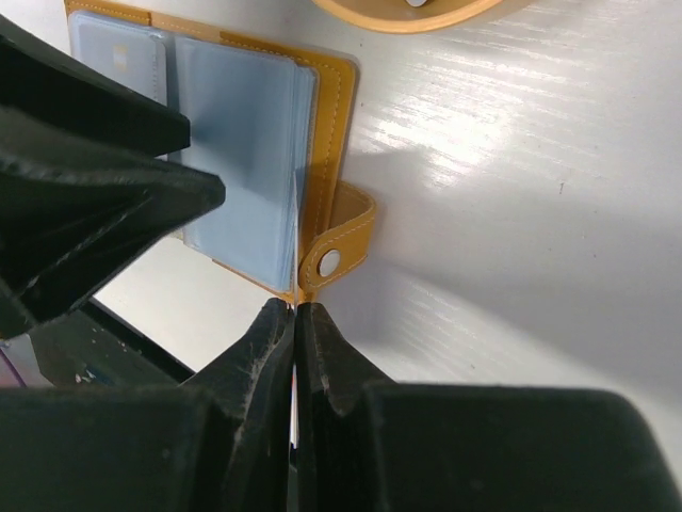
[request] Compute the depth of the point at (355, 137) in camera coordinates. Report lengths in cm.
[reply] It's 16.2 cm away.
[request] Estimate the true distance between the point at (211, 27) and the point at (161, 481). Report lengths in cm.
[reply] Roughly 18.0 cm in a straight line.
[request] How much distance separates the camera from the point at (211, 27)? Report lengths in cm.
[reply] 17.4 cm.
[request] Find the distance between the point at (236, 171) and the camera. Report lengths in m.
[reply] Looks like 0.185 m.
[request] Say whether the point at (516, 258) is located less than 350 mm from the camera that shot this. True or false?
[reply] True.
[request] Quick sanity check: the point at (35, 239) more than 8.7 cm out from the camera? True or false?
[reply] True.
